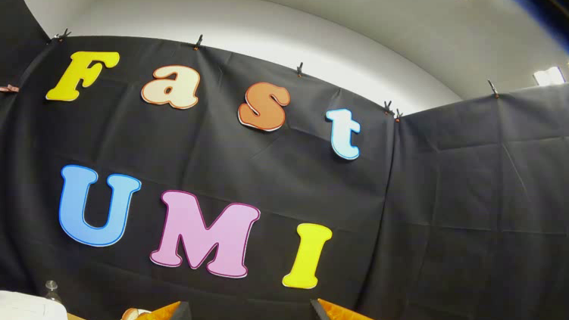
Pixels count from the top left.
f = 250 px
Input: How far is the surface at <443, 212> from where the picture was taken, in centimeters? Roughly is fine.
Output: about 85 cm
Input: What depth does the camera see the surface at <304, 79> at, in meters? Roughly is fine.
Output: about 1.22 m
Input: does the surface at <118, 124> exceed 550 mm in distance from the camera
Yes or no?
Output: yes
